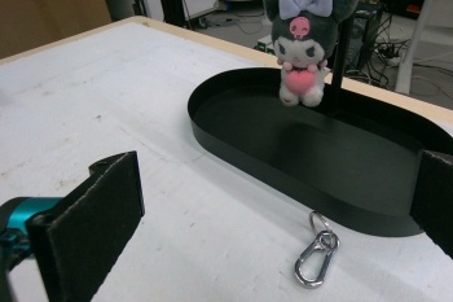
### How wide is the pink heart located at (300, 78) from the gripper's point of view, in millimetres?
26 mm wide.

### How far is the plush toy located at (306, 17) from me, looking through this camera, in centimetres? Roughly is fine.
Roughly 25 cm.

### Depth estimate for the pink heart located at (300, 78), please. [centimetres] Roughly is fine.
It's 29 cm away.

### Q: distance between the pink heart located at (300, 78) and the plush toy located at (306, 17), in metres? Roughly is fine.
That's roughly 0.06 m.

